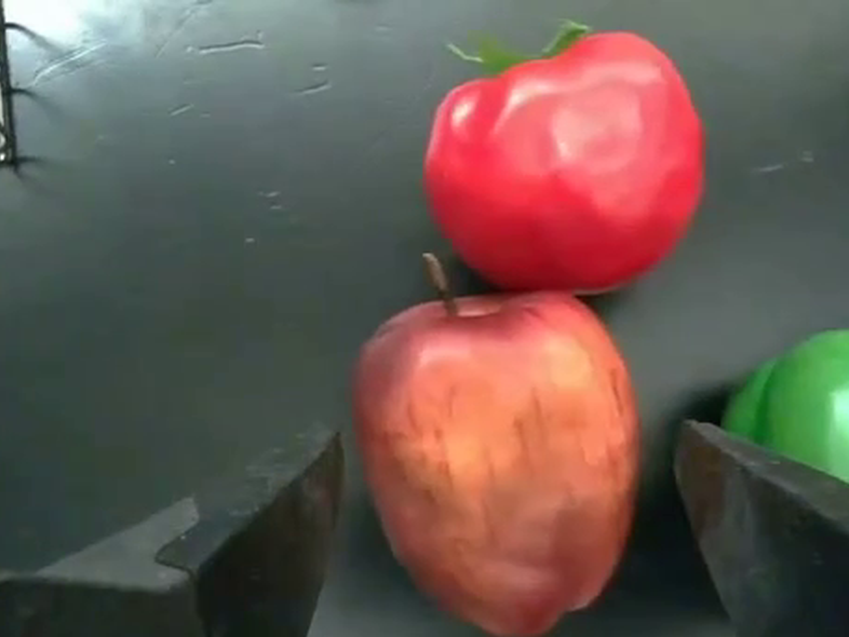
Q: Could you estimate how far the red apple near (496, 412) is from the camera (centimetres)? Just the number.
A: 11.4
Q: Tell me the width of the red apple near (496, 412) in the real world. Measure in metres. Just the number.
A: 0.060
